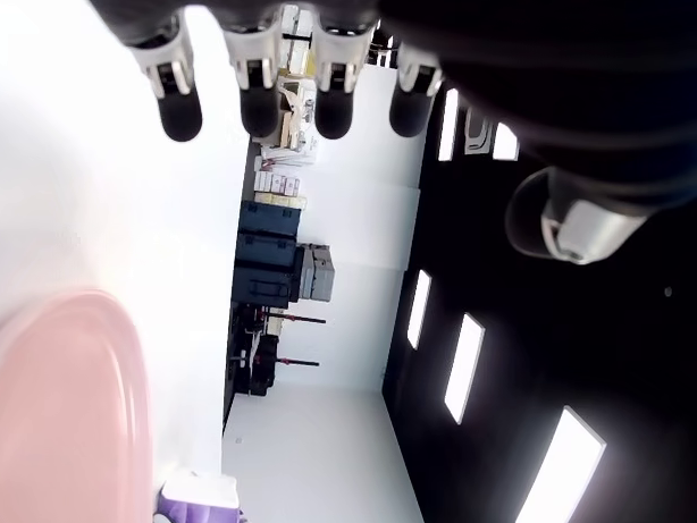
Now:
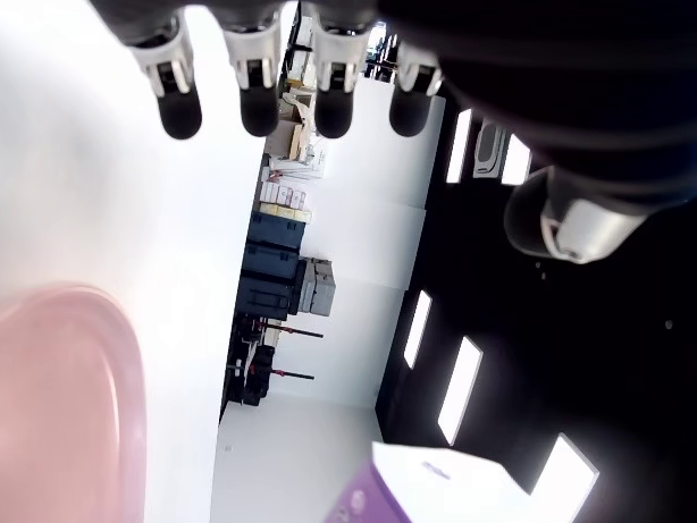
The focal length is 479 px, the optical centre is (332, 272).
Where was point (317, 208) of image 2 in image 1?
[311, 193]
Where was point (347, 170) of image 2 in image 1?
[340, 155]
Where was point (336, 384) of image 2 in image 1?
[341, 368]
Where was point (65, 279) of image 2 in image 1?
[71, 285]
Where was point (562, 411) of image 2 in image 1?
[567, 385]
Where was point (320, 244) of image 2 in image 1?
[317, 229]
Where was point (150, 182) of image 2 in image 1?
[142, 188]
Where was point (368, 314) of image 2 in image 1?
[369, 297]
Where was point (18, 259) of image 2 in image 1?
[29, 271]
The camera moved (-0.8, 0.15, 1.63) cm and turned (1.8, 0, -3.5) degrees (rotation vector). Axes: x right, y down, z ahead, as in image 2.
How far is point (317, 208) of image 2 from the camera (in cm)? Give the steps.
In image 1: (311, 193)
Lens distortion: small
With the camera's turn undone = (311, 193) rotated by (-1.8, 0, 3.5) degrees = (315, 207)
Disparity in x = 315 - 317 = -2 px, too small to triangulate
Depth ≈ 382.4 cm
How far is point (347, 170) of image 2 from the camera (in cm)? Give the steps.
In image 1: (340, 155)
Lens distortion: small
With the camera's turn undone = (340, 155) rotated by (-1.8, 0, 3.5) degrees = (347, 172)
Disparity in y = 172 - 170 = 2 px, too small to triangulate
Depth ≈ 377.2 cm
